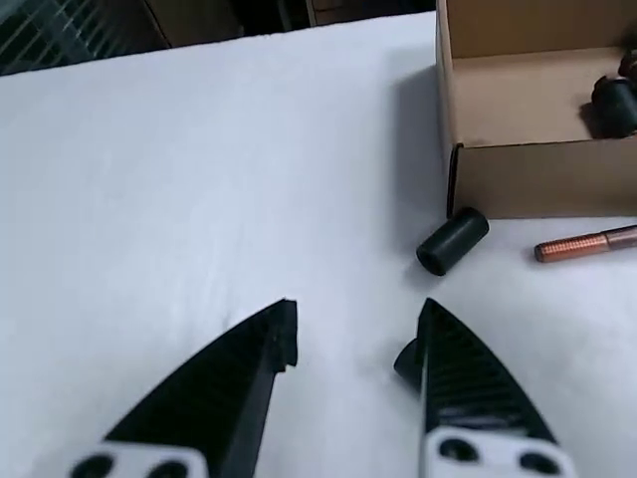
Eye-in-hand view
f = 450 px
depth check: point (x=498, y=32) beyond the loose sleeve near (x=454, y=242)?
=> yep
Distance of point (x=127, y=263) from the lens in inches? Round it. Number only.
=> 10
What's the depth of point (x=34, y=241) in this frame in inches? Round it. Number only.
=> 11
